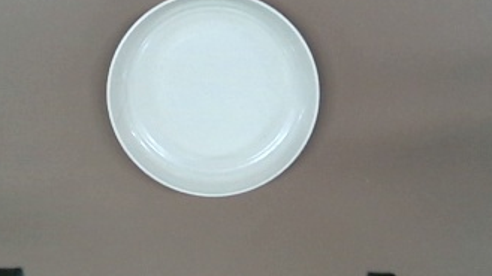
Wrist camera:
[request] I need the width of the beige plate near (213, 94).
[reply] 20.0 centimeters
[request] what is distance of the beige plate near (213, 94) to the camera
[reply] 56.2 centimeters
